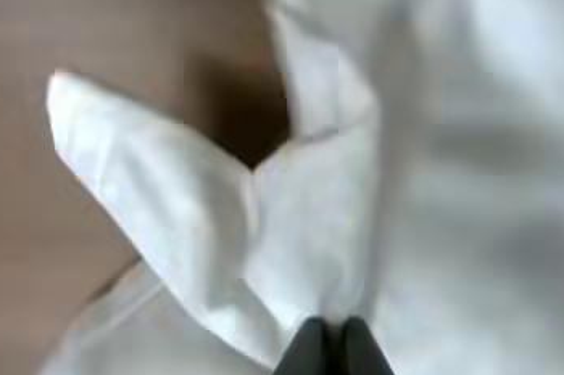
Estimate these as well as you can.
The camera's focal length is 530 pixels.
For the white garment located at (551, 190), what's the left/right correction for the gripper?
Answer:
3.3in to the right
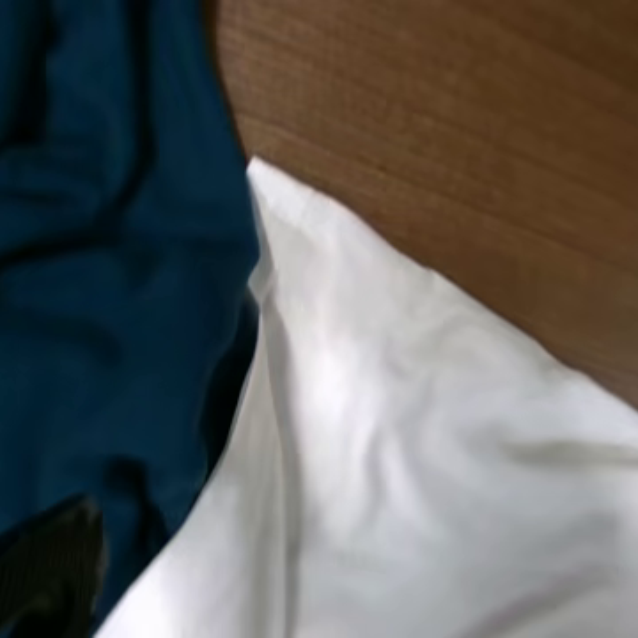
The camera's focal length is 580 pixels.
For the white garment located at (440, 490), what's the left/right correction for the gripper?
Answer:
0.9in to the right
